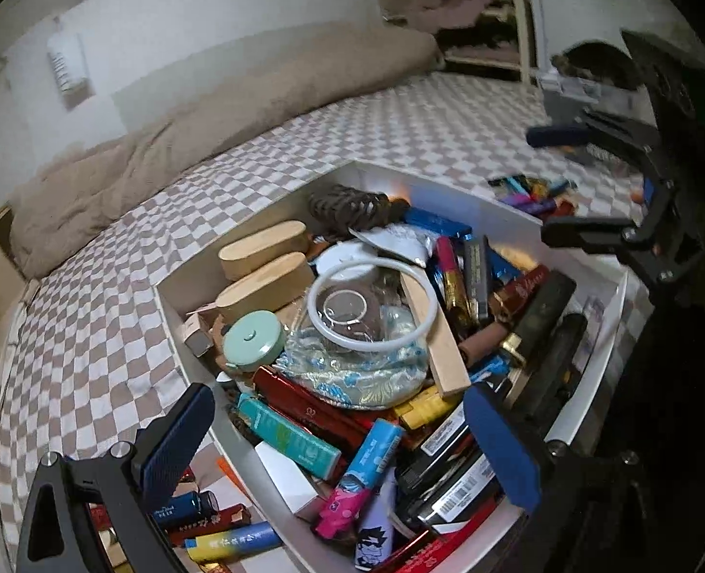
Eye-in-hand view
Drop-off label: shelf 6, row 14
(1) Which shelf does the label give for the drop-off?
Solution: Shelf 6
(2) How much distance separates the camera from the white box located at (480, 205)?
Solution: ~9.4 inches
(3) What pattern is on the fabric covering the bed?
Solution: A checkered pattern
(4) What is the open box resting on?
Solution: It is resting on a bed covered with a checkered sheet.
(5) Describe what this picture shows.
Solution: Black gripper jaws are near an open white box full of small items such as cosmetic-style tubes, a pale ring and wooden pieces, with more small items lying on the bed around it.
